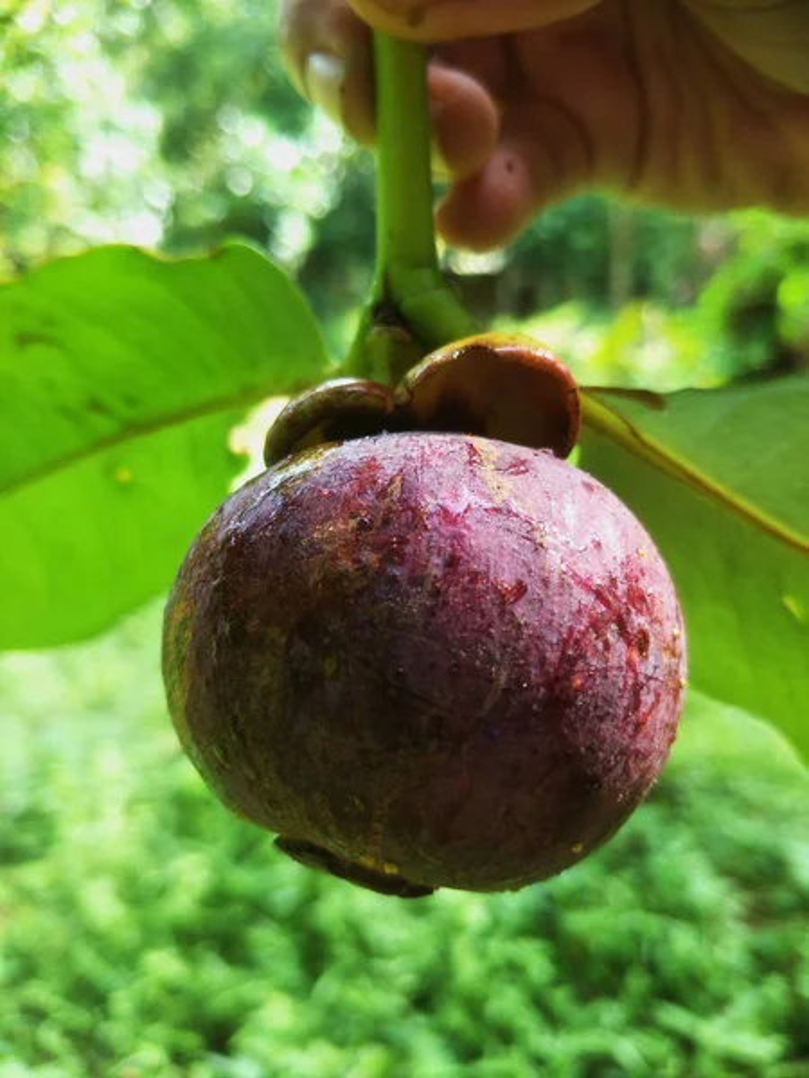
depth difference (the fruit stem @ (403,227) farther than the mangosteen fruit @ (428,644)) (cm) ... 4.2
the spot at pixel (651,681) depth from viewpoint (cm) ... 19.1
camera-to-spot at pixel (387,586) distance (cm) ... 18.3
the spot at pixel (728,624) z distance from camera (cm) ... 24.4
depth of the spot at pixel (349,814) (cm) ... 18.3
